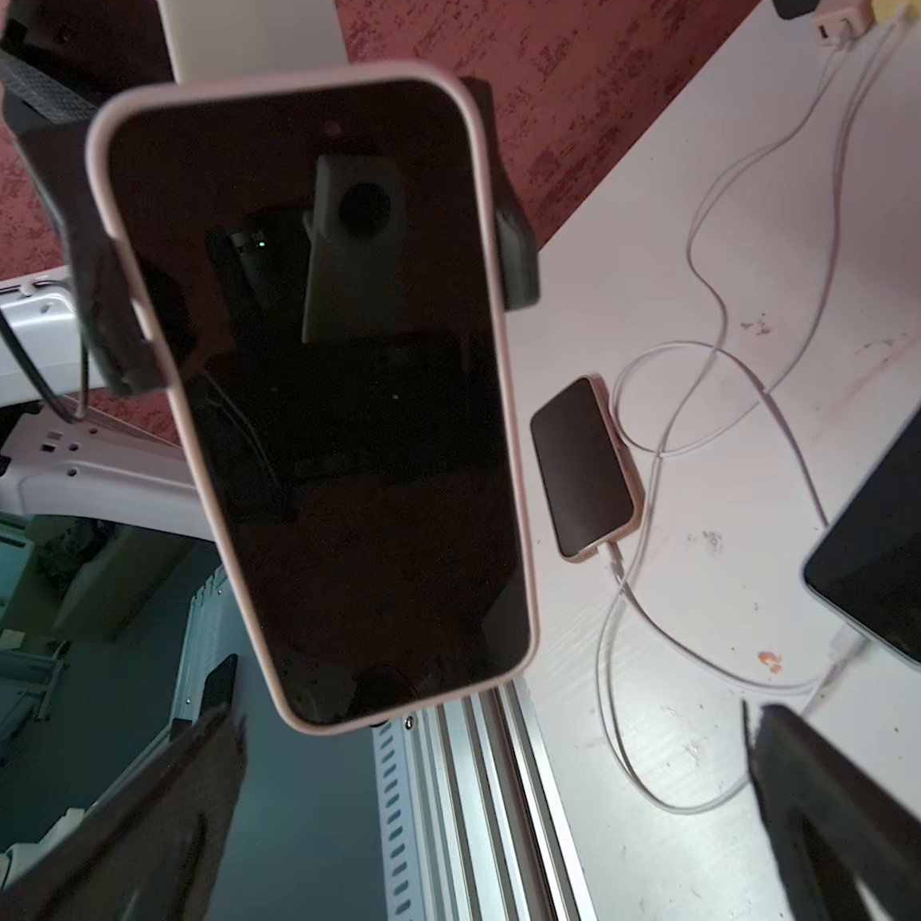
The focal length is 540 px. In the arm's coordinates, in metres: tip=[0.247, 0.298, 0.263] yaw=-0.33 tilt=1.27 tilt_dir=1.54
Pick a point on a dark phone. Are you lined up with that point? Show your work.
Dark phone: at (590, 481)
Going straight down, the gripper lands at: (867, 843)
Gap right in the image ≈ -0.106 m
Gap up in the image ≈ 0.220 m
Image right, in the arm's axes = (cos(yaw), sin(yaw)) = (cos(-0.33), sin(-0.33)) = (0.946, -0.324)
Image up, in the arm's axes = (-sin(yaw), cos(yaw)) = (0.324, 0.946)
Move = gap right * image right + gap up * image up = -0.106 * (0.946, -0.324) + 0.220 * (0.324, 0.946) = (-0.029, 0.242) m
Goal = tip + move = (0.247, 0.298) + (-0.029, 0.242) = (0.218, 0.540) m
Length of the move = sqrt((-0.029)^2 + 0.242^2) = 0.244 m
Lined up (within 0.02 m)? 0.244 >= 0.02, so no
